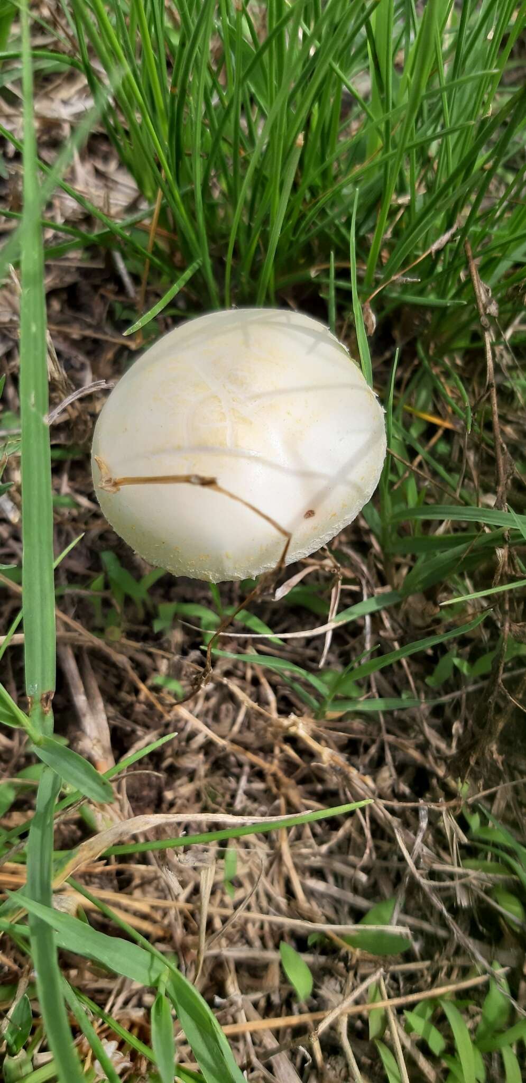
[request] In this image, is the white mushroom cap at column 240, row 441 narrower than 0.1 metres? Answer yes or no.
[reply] Yes.
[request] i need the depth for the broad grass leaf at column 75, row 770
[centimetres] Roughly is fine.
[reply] 19 centimetres.
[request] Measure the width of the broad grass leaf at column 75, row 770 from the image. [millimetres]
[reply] 7 millimetres.
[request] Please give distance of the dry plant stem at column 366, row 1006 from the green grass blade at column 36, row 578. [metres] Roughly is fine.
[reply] 0.19 metres.
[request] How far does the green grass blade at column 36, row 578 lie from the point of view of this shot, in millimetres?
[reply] 194 millimetres.
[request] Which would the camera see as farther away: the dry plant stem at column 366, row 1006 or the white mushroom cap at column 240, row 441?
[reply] The dry plant stem.
